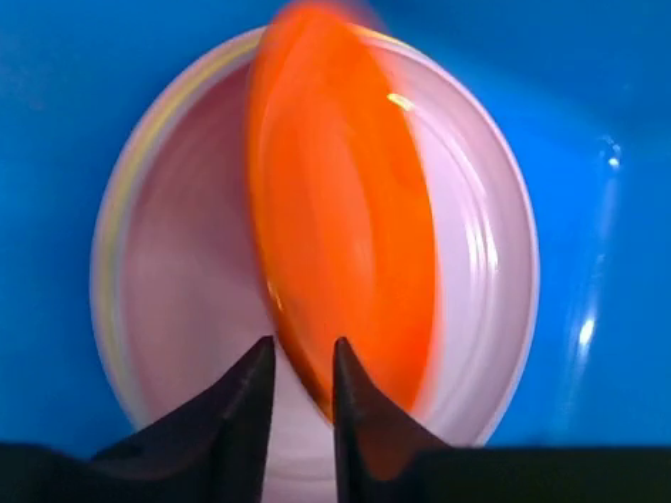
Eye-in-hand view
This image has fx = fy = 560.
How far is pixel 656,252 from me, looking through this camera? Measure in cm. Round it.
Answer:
Approx. 37 cm
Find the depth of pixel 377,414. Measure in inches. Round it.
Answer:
Approx. 4 in
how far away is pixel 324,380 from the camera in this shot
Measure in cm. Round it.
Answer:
Approx. 16 cm
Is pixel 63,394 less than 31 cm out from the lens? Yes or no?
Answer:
Yes
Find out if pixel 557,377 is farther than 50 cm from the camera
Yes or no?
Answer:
No
